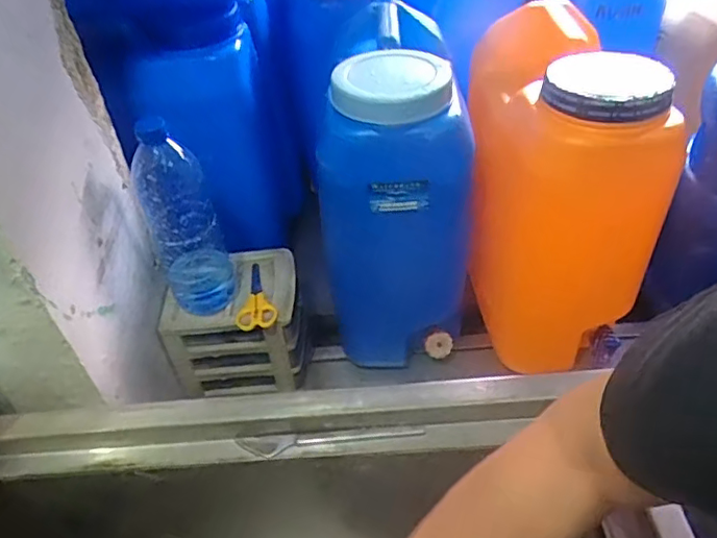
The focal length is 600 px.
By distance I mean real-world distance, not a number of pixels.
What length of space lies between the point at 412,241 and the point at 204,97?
1.172ft

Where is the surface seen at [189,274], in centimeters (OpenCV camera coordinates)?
(-20.7, 0.7, 73.0)

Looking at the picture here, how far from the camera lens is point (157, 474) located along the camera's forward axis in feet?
1.778

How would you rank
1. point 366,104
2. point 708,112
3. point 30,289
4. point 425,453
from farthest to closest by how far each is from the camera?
1. point 708,112
2. point 366,104
3. point 425,453
4. point 30,289

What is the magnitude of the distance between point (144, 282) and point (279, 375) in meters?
0.222

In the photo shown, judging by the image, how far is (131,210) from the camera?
703 mm

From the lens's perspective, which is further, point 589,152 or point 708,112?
point 708,112

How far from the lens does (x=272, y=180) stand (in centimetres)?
95.1

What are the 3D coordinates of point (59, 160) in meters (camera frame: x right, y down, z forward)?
(-0.276, -0.101, 0.552)

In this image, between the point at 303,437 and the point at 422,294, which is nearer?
the point at 303,437

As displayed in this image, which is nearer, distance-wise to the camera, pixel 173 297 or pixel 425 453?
pixel 425 453

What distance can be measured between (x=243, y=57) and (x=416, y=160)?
347 millimetres

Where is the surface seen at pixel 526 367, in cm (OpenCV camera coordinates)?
(27.2, 15.9, 96.5)

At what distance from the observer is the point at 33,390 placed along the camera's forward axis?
0.568 m

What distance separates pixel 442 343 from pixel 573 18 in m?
0.454

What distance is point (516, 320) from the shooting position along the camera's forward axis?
0.915 m

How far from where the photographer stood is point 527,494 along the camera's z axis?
378 millimetres

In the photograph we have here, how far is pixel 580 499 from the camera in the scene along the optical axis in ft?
1.216

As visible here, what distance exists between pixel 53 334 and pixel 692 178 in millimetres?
725

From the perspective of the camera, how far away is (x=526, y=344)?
37.02 inches

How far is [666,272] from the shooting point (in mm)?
844

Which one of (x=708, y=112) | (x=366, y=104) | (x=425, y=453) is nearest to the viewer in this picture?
(x=425, y=453)

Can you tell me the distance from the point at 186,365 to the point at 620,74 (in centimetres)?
64.9
